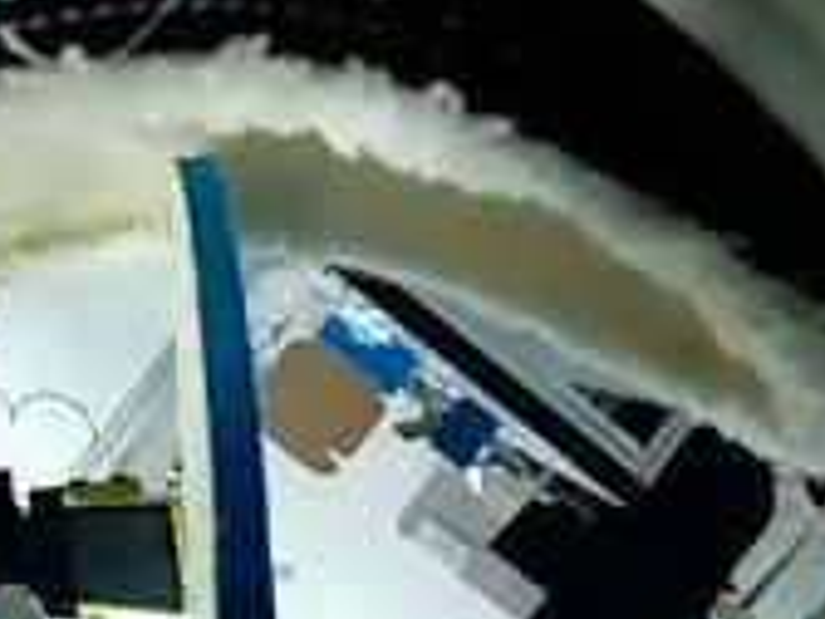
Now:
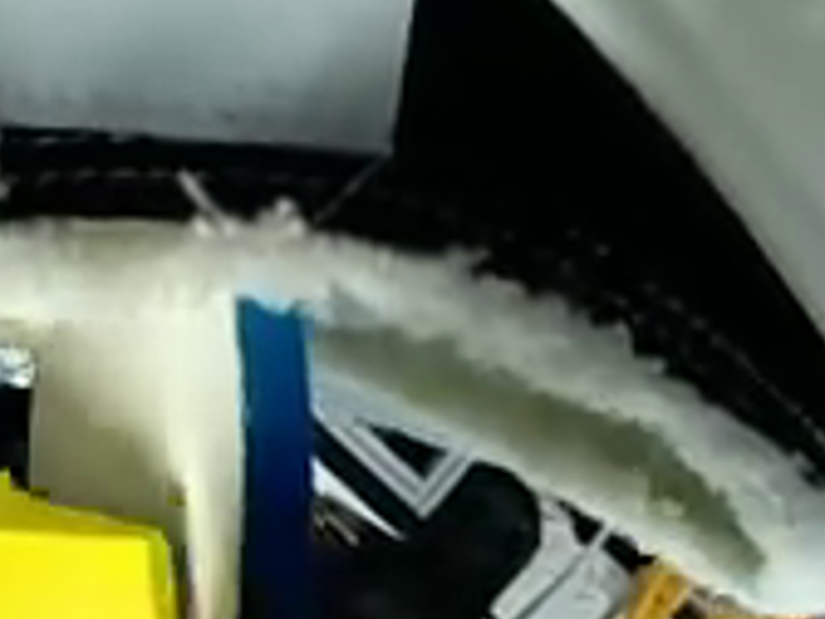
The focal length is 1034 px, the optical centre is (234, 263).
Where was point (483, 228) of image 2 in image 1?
[309, 16]
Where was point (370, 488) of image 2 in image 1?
[593, 460]
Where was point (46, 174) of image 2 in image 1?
out of view
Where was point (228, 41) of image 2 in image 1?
out of view
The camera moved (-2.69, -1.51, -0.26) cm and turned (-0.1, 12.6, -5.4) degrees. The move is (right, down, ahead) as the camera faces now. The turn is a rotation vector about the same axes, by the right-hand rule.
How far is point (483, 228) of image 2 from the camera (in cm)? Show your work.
Match in image 1: (309, 16)
Lens distortion: small
With the camera's turn undone = (309, 16) rotated by (0.1, -12.6, 5.4) degrees = (104, 10)
Shift in x = 104 - 483 = -379 px
Pixels from centre = 104 - 234 = -130 px
Depth = (focal length × move right - pixels from centre × move ahead) / shift = (1034 × (-2.69) - (-130) × (-0.26)) / (-379) = (-2781.46 - 33.8) / (-379) = -2815.26 / (-379) = 7.4 cm
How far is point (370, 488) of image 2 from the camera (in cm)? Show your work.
Match in image 1: (593, 460)
Lens distortion: too large to triangulate
Depth ≈ 141.6 cm
